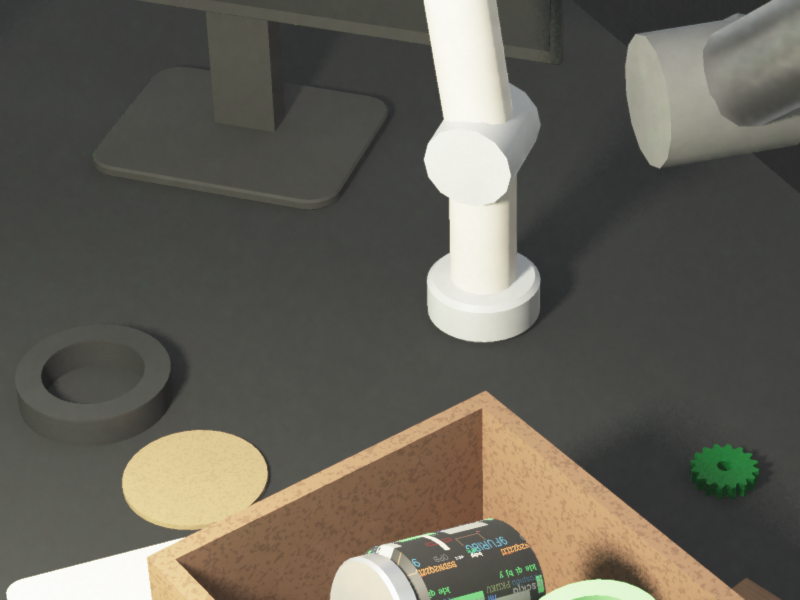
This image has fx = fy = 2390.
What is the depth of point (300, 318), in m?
1.837
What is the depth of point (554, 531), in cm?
153.6
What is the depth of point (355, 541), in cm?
154.1
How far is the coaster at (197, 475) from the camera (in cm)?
177.9
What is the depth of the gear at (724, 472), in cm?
165.2
